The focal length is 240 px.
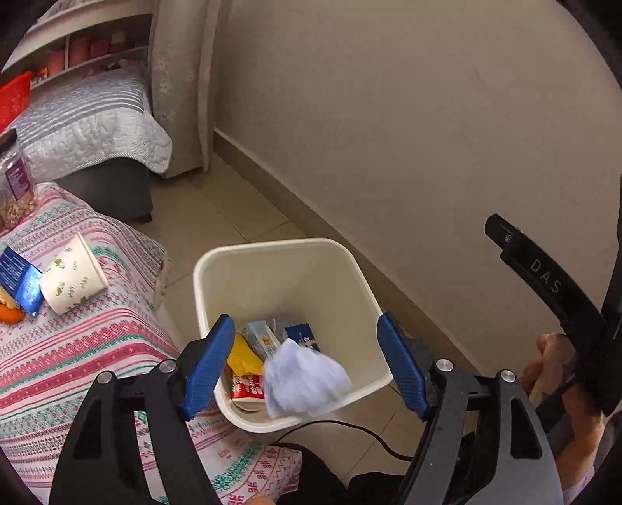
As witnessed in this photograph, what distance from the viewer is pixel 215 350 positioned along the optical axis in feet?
0.289

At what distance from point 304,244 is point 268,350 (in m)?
0.217

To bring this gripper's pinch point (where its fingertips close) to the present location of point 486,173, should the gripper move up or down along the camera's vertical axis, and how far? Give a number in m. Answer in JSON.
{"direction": "up", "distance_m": 0.190}

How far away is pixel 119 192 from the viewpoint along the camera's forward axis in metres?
0.434

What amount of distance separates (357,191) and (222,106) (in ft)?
2.057

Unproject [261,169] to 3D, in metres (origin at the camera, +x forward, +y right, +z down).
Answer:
(0.738, -0.148, -0.287)

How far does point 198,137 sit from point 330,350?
27.06 inches

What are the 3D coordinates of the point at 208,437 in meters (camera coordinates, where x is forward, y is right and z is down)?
(0.180, -0.102, 0.187)

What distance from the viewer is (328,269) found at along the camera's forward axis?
38.1cm

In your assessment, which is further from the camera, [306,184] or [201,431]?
[306,184]

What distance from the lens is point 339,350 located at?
393mm

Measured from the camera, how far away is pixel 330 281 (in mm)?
386

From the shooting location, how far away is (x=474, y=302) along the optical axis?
456 millimetres

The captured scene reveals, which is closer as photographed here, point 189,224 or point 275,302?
point 275,302

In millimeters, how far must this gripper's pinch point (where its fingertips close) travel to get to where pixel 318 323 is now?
330

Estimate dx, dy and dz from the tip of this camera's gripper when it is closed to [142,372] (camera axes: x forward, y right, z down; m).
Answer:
(0.045, -0.163, 0.080)

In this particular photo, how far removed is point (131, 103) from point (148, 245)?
315mm

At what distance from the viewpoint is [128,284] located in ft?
0.846

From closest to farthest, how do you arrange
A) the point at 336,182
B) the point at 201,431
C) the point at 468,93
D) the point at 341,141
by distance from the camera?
the point at 201,431 → the point at 468,93 → the point at 341,141 → the point at 336,182

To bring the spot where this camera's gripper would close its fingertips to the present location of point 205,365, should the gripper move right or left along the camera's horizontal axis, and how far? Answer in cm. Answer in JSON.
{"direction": "left", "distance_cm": 3.7}

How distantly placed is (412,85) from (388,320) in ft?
1.528

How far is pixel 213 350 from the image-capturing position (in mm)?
87

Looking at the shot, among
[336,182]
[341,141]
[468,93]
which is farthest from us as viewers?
[336,182]

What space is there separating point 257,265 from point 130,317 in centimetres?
19.1

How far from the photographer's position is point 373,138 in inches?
18.20

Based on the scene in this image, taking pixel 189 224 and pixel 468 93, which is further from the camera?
pixel 189 224

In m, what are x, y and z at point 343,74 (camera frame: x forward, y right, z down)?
(0.417, 0.083, -0.408)
